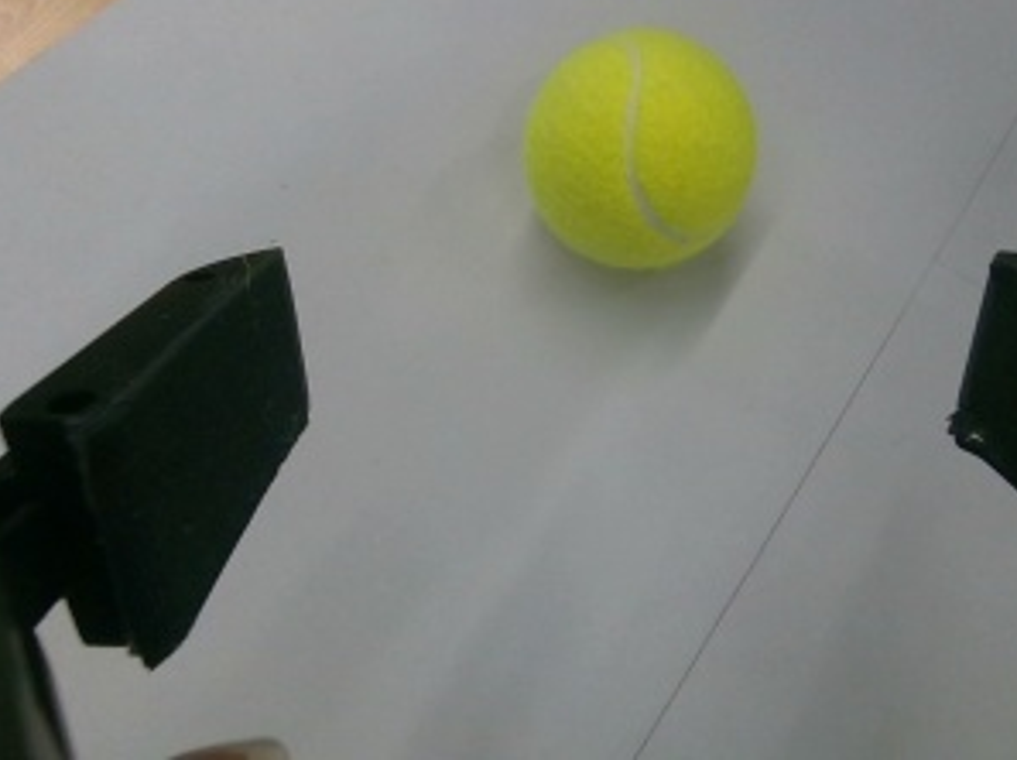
1. Check whether the width of the ball is under 5.6 inches. Answer yes or no.
yes
2. Depth estimate for the ball, please. [inches] Round it. Write numbers in words.
seven inches
